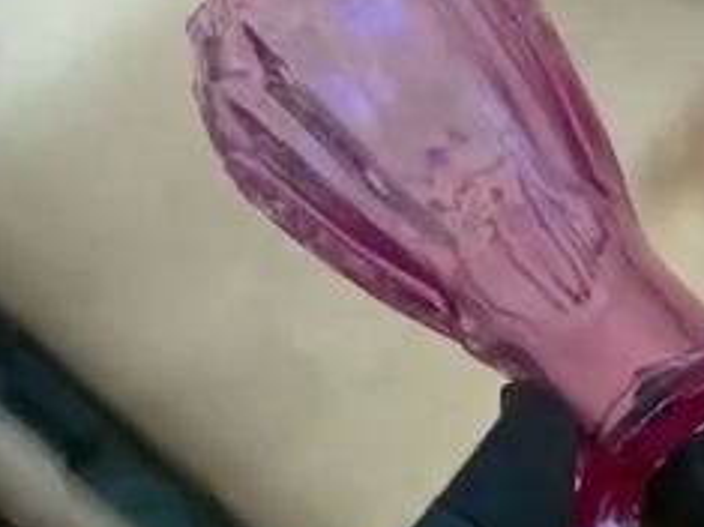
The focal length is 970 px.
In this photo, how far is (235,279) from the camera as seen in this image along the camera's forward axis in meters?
0.341

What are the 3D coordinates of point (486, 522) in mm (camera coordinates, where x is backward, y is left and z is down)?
(-70, -10, 19)

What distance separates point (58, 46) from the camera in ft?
1.026

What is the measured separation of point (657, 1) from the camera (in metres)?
0.323

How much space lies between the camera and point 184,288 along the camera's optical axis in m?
0.340

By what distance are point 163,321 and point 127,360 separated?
19 millimetres

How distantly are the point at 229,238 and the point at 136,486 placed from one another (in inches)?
3.49

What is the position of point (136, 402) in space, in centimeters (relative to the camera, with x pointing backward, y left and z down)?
(-35.2, 7.3, 4.8)

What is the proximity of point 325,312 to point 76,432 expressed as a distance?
0.089 m

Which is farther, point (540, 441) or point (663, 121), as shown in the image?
point (663, 121)

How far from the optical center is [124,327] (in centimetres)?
34.3

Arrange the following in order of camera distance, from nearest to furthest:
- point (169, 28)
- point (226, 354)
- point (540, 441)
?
1. point (540, 441)
2. point (169, 28)
3. point (226, 354)

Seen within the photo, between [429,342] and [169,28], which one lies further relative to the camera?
[429,342]

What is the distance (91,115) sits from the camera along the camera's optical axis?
320 millimetres

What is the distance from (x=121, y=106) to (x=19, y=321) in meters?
0.080

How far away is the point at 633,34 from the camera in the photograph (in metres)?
0.326

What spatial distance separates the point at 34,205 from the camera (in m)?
0.327
